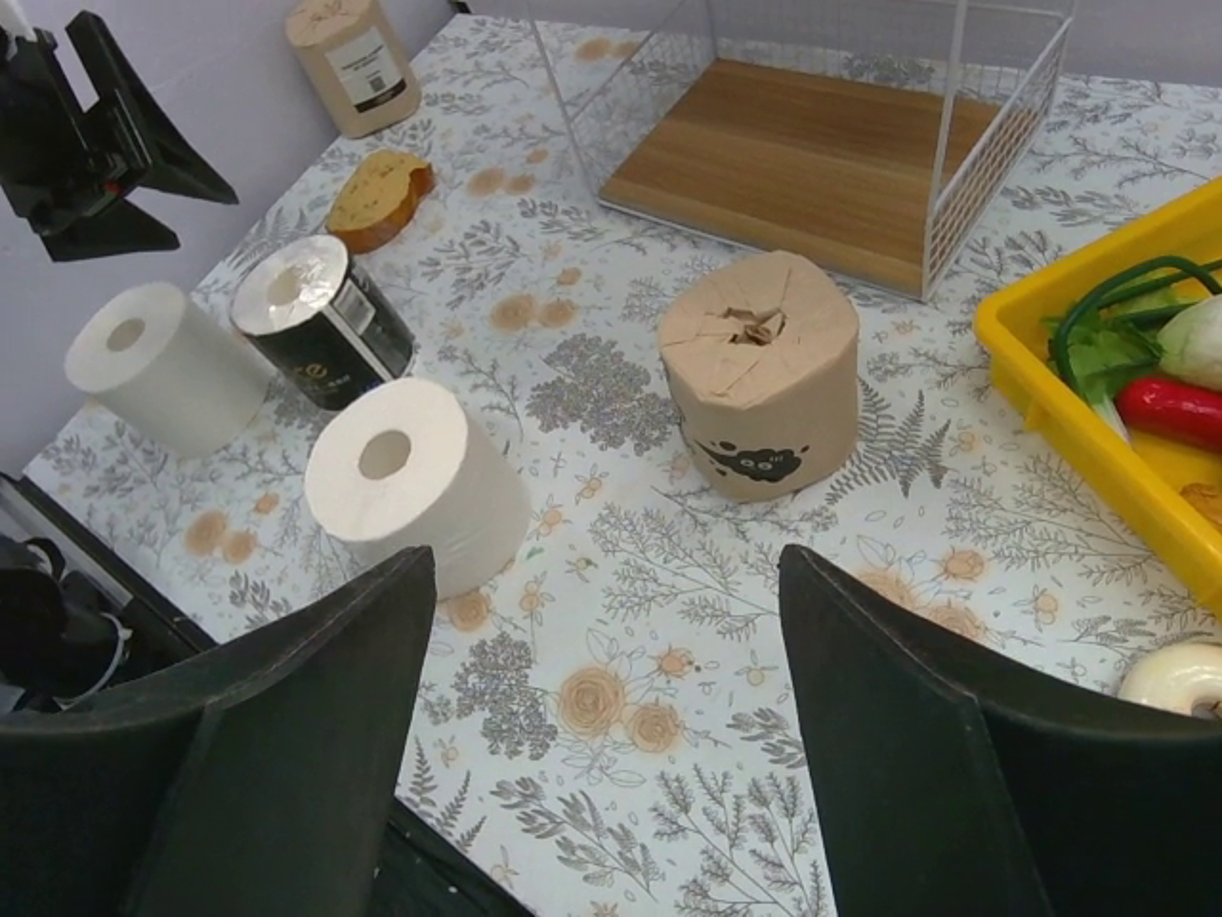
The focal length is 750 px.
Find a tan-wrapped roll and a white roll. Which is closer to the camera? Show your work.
Tan-wrapped roll: pixel (757, 342), depth ~ 41.0 cm
White roll: pixel (149, 354), depth ~ 56.3 cm
Depths: 41.0 < 56.3
Answer: tan-wrapped roll
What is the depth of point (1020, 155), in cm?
54.7
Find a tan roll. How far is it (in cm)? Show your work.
Position in the image: (350, 52)
Edges: (312, 81), (395, 37)
Apparent span = sqrt((395 - 312)**2 + (81 - 37)**2) = 94 px
True span ~ 9.7 cm
Distance = focal length * true span / apparent span = 750 * 9.7 / 94 = 77.4 cm
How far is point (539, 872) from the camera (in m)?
0.404
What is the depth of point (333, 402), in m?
0.599
